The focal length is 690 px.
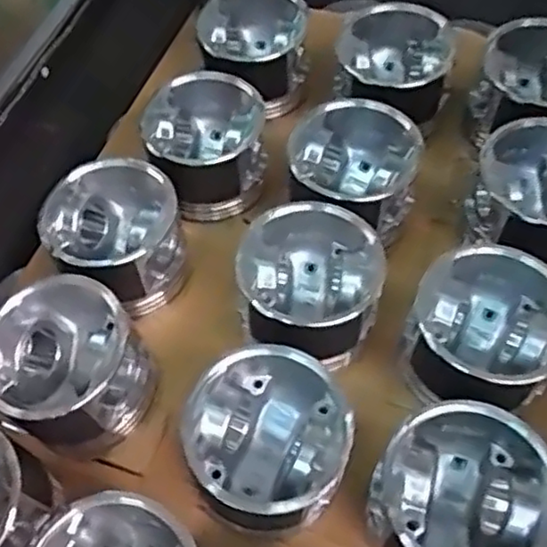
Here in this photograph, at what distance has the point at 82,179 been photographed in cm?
57.5

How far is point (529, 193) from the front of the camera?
63.8cm

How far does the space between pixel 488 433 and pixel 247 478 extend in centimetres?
17.1

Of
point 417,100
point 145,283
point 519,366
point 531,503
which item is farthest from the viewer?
point 417,100

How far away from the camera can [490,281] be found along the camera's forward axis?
1.813 ft

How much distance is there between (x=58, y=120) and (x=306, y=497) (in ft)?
2.82

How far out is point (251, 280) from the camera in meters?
0.54

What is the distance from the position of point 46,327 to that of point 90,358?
6.5cm

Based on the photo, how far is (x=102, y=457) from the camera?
53.9cm

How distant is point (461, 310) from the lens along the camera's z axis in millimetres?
542

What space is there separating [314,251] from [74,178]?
20.9 centimetres

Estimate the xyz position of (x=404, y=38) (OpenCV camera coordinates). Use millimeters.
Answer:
(127, -229, 686)

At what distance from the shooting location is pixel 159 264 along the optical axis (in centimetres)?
56.8

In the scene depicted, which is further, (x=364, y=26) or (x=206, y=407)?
(x=364, y=26)

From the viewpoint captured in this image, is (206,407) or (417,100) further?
(417,100)

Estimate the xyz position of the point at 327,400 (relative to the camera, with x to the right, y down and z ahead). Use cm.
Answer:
(3.6, 8.6, 46.9)

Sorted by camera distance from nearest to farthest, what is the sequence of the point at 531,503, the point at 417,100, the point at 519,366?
the point at 531,503
the point at 519,366
the point at 417,100

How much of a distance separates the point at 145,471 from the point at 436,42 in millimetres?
459

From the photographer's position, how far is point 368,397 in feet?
1.87

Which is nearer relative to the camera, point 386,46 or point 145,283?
point 145,283

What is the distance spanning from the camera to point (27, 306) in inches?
20.37

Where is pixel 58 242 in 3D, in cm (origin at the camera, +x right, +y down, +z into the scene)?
(-17.3, -2.4, 54.8)

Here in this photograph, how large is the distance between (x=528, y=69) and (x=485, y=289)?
0.25 metres
